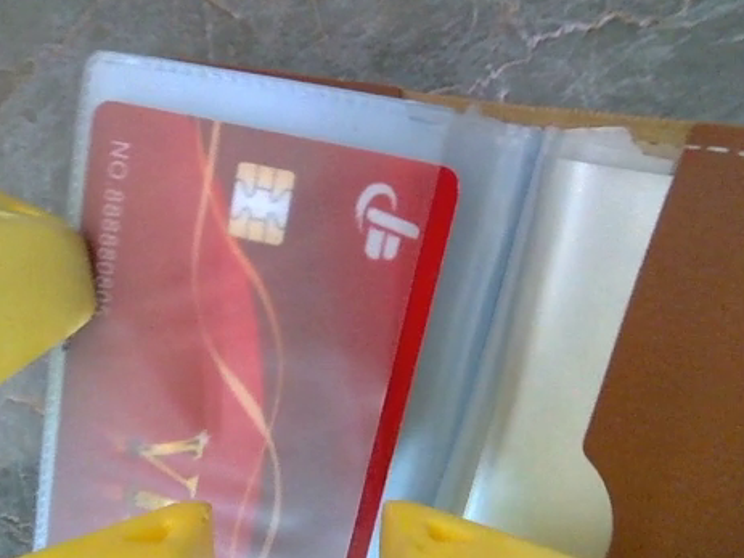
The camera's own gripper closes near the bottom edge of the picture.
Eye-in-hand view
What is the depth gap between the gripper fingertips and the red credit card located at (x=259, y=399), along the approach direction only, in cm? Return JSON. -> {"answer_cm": 0.7}
